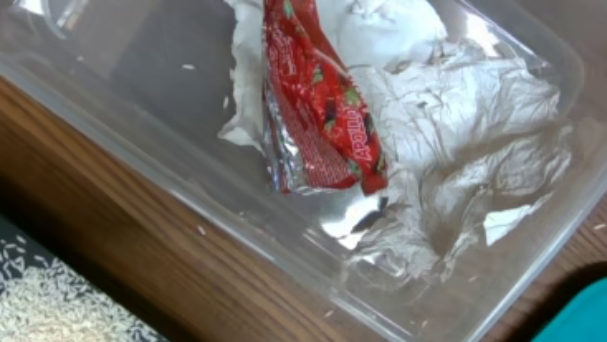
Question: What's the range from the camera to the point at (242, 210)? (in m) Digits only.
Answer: 0.333

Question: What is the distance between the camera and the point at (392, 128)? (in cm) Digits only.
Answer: 31.3

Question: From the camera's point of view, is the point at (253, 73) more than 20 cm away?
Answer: yep

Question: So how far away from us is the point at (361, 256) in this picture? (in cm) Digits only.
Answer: 30.1

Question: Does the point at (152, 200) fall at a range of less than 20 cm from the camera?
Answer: nope

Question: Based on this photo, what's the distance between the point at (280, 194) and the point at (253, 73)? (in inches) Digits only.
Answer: 2.9

